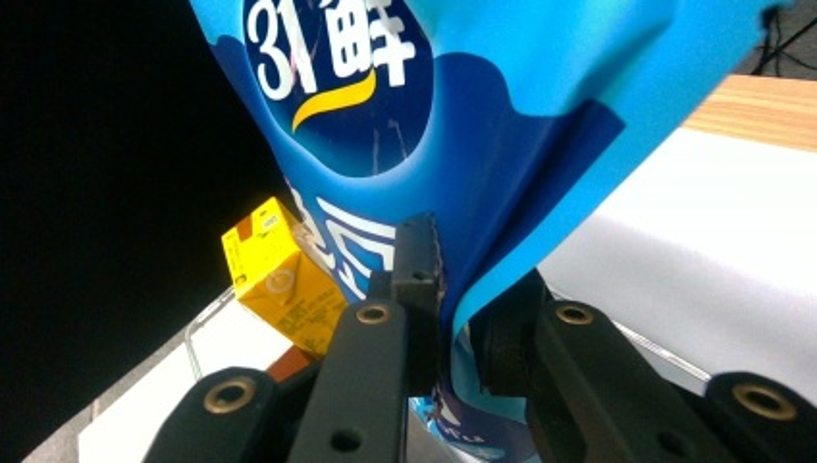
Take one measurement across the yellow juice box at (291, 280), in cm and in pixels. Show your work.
Real span ≈ 4.0 cm
Edge pixels: (248, 307), (317, 264)
Span in pixels = √((317 − 248)² + (307 − 264)²) = 81 px
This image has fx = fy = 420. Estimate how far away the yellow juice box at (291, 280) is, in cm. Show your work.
Depth = focal length × real span / span in pixels = 420 × 4.0 / 81 = 20.7 cm
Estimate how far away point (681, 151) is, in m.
0.285
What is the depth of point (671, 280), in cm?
23.2
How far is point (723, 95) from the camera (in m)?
0.325
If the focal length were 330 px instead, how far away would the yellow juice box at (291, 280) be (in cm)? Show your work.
Depth = focal length × real span / span in pixels = 330 × 4.0 / 81 = 16.3 cm
